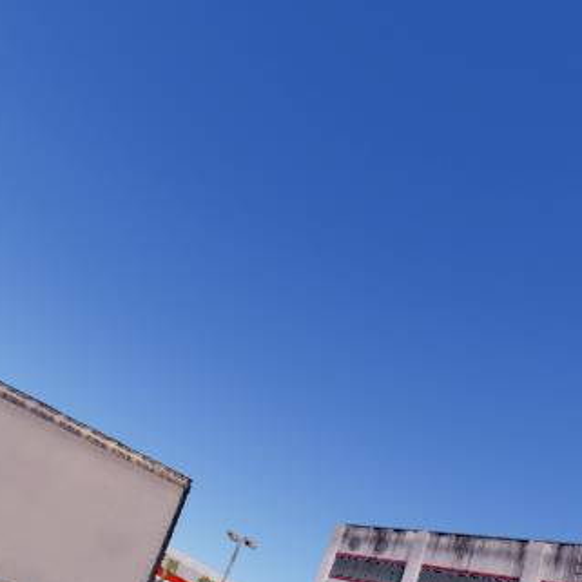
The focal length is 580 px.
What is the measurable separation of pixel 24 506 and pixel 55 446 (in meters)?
1.02

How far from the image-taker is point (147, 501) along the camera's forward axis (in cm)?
935

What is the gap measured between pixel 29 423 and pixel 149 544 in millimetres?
2887

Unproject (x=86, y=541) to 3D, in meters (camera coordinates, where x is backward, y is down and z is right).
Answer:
(-8.50, 4.05, -3.30)

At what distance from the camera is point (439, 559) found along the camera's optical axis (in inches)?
1408

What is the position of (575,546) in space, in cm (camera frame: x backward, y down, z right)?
(-3080, 1424, 1553)

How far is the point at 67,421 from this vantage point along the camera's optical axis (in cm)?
894

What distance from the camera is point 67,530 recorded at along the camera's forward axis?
8380 millimetres

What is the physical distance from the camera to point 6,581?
299 inches

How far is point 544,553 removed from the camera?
3154 cm

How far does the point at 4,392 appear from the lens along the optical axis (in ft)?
27.6

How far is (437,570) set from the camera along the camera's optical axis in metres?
35.2

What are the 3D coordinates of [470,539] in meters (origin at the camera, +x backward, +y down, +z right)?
(-35.34, 16.03, 11.36)

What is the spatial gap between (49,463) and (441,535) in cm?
3451

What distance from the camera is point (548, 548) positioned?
3167 cm

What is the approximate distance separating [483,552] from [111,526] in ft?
104
